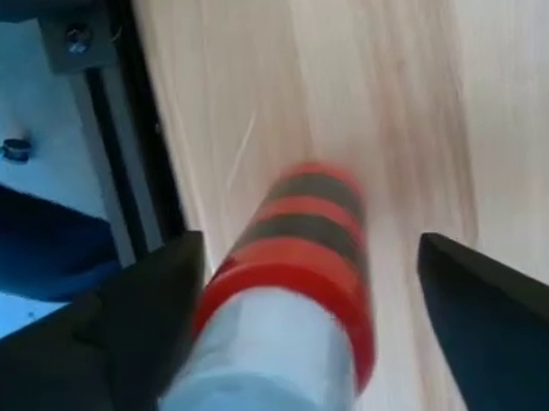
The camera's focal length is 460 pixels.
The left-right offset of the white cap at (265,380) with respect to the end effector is 1.1 centimeters to the left.
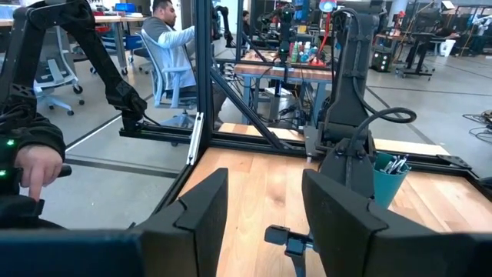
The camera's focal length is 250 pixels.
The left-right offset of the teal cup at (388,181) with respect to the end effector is 25.0 centimeters to the right.
